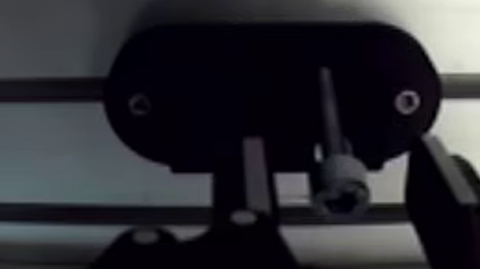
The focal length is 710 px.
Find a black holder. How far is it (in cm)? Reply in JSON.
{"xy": [212, 93], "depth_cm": 21.2}
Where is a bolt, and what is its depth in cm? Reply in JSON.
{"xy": [338, 177], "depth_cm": 17.3}
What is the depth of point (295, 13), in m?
0.21
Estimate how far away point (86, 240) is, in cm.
25.6
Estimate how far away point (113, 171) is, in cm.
24.0
